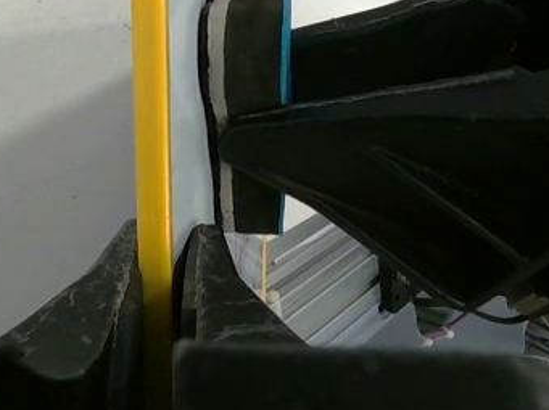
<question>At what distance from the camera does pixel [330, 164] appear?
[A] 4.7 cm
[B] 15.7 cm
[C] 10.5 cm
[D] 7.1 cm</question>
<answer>B</answer>
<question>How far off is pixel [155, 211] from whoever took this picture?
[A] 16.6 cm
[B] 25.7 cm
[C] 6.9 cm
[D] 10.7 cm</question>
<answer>D</answer>
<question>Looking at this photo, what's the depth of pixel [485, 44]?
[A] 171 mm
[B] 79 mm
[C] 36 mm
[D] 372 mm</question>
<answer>A</answer>
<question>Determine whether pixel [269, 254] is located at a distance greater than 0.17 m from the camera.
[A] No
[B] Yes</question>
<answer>B</answer>
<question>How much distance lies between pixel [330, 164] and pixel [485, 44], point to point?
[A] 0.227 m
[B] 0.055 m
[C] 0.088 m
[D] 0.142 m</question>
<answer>B</answer>
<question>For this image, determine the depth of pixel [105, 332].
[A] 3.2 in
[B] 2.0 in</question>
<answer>A</answer>
